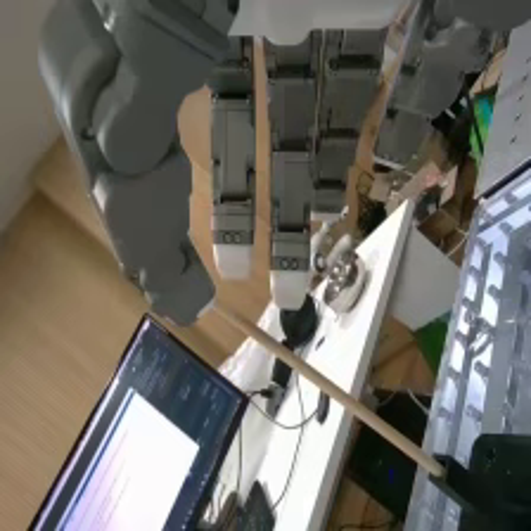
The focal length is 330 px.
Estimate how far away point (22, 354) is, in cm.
228.2
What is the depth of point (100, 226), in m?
2.423
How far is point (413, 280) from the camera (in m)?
0.661
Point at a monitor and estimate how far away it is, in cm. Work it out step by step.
Position in the image: (152, 451)
Opposite edges: (89, 422), (212, 488)
Apparent span = √((212 - 89)² + (488 - 422)²) = 140 px
Physical span ≈ 32.6 cm
Distance from the camera = focal length × physical span / apparent span = 330 × 32.6 / 140 = 76.8 cm
